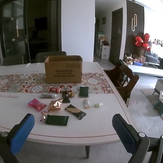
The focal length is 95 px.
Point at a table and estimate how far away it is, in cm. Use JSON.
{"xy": [102, 135], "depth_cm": 30.2}
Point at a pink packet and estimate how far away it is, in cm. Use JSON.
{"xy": [37, 104], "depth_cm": 41.7}
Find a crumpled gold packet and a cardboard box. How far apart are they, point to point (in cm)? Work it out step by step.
Crumpled gold packet: at (55, 105), depth ≈ 40.3 cm
Cardboard box: at (63, 69), depth ≈ 56.4 cm
Offset across the image ≈ 18.4 cm
Depth offset = 56.4 − 40.3 = 16.1 cm
Straight-line distance = √(offset across the image² + depth offset²) = √(18.4² + 16.1²) = 24.4 cm
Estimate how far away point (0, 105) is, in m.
0.41
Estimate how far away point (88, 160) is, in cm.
73.1
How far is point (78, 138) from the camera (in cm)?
29.8
